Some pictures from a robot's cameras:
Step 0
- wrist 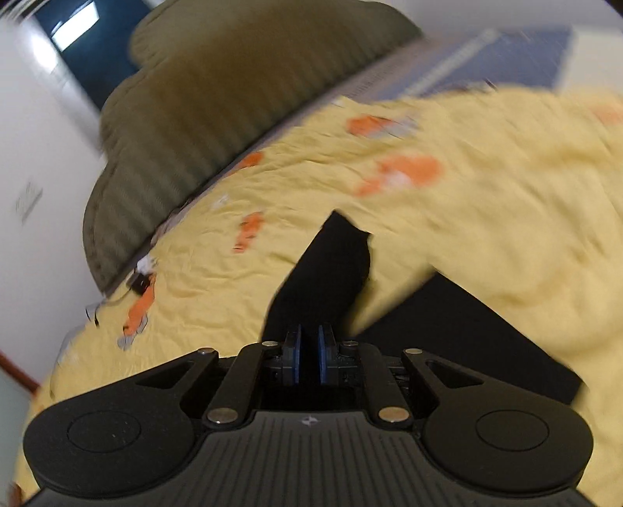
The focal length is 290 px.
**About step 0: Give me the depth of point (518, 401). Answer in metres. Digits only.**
0.052

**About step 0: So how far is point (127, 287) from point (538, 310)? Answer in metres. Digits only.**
0.765

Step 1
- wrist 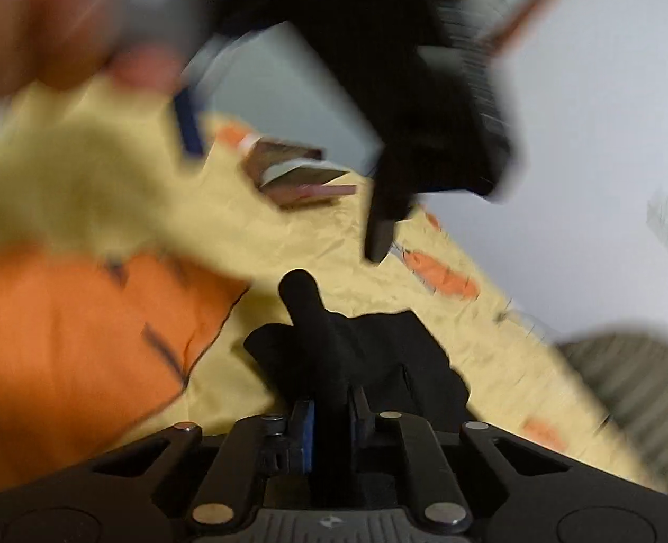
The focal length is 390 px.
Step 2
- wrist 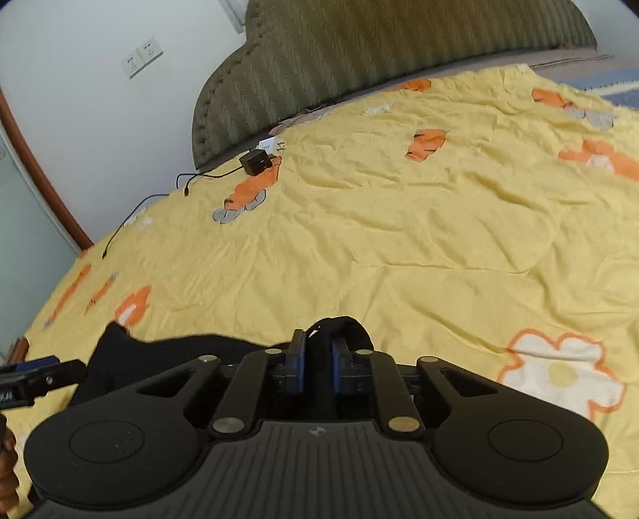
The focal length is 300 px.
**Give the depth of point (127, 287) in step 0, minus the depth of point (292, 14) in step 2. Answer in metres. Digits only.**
-0.122

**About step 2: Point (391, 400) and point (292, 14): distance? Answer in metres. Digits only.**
1.128

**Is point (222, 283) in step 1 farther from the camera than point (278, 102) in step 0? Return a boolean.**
False

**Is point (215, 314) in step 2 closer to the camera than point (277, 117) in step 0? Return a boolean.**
True

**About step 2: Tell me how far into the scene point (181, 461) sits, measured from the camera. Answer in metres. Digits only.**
0.042

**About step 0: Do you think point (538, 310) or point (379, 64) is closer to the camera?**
point (538, 310)

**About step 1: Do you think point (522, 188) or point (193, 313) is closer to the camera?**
point (193, 313)

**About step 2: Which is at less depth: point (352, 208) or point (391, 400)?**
point (391, 400)

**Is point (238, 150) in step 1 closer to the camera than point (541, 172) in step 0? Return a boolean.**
False

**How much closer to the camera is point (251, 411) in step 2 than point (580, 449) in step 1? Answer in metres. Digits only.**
0.335

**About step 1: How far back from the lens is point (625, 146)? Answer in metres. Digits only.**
0.922

